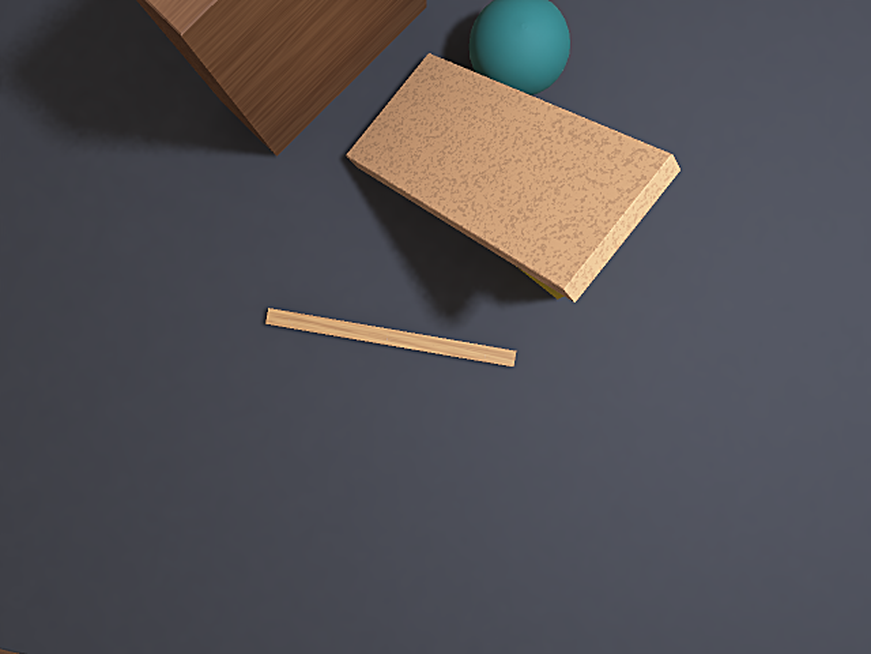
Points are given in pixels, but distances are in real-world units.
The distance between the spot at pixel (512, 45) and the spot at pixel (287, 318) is 20 cm.
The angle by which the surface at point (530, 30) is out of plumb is 82 deg.
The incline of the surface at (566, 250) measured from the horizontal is 40 deg.
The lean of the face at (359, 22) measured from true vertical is 0 deg.
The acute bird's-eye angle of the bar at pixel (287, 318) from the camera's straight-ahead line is 78 deg.
